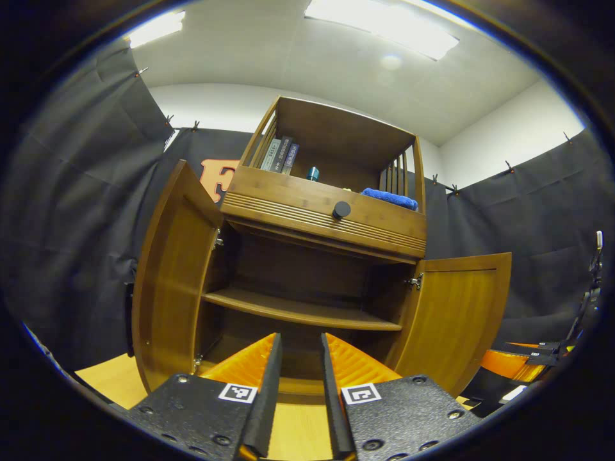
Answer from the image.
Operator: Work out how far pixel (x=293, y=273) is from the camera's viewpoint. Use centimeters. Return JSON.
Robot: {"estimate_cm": 82.4}
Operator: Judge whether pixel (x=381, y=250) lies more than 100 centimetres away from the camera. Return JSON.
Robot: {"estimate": false}
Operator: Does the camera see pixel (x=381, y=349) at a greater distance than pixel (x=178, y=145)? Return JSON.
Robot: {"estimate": false}
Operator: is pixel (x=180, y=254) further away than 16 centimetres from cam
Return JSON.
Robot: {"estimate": true}
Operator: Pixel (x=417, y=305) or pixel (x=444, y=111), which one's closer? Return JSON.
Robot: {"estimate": "pixel (x=417, y=305)"}
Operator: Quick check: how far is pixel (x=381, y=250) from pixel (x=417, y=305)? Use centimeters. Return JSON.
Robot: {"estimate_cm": 20.2}
